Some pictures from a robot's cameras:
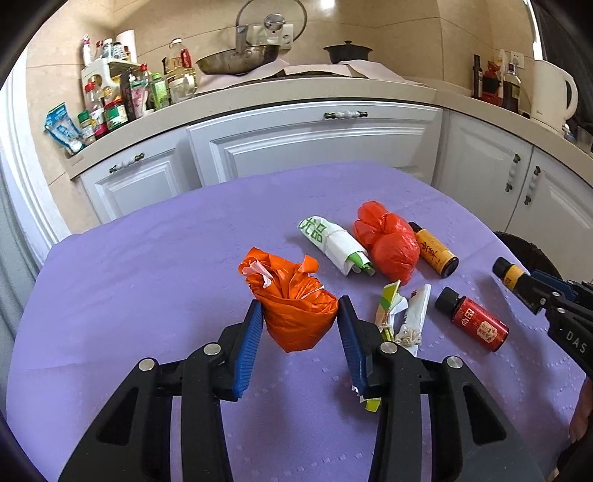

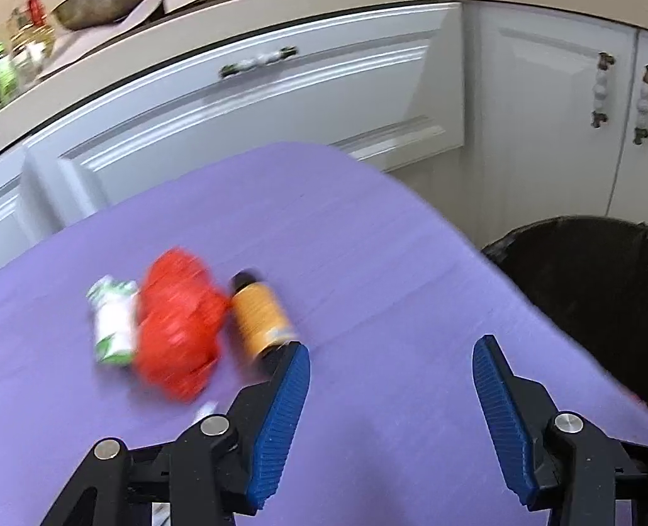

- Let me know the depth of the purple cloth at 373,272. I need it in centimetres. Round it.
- 22 centimetres.
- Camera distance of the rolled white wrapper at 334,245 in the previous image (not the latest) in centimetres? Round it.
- 20 centimetres.
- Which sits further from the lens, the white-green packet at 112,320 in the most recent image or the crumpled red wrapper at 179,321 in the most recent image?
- The white-green packet.
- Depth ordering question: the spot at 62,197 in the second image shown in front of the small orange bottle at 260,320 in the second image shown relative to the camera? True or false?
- False.
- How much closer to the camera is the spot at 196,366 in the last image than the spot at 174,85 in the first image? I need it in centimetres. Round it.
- 30 centimetres.
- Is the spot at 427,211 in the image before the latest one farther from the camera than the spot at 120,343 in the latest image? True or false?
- True.
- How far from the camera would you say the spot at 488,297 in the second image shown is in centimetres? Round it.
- 19 centimetres.
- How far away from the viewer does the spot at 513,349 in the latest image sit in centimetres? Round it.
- 16 centimetres.
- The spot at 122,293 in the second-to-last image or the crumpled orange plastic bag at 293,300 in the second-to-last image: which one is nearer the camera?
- The crumpled orange plastic bag at 293,300 in the second-to-last image.
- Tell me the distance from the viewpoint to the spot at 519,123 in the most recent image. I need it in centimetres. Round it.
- 60 centimetres.
